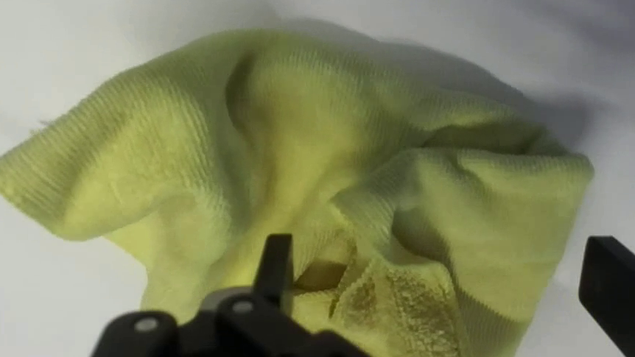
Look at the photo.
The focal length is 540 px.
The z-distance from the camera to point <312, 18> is 0.22 meters.
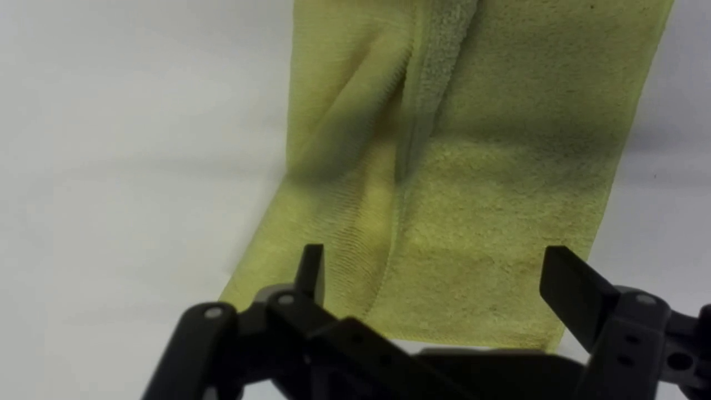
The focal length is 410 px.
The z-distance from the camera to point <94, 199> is 0.23 meters.
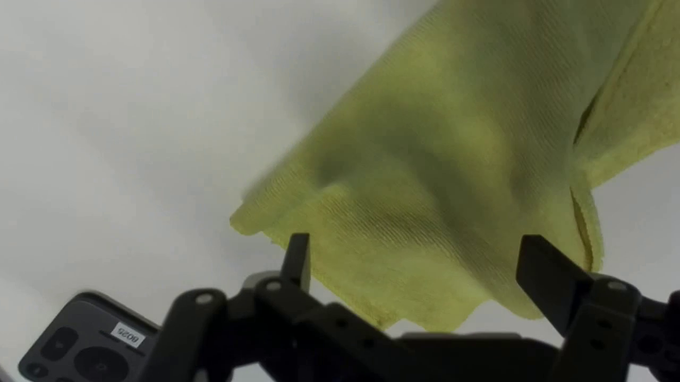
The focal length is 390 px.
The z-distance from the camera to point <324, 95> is 0.20 meters.
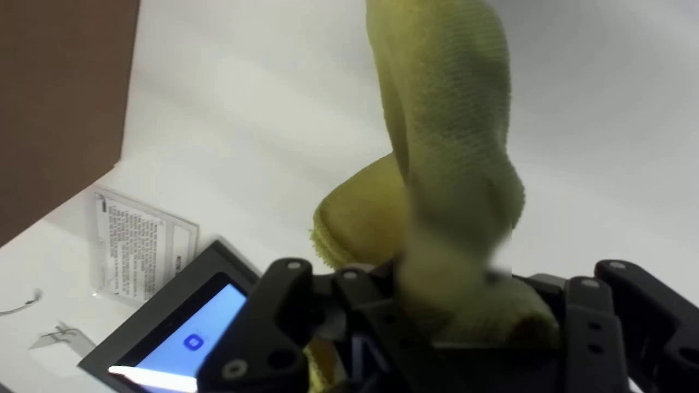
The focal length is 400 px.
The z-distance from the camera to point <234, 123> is 0.36 meters.
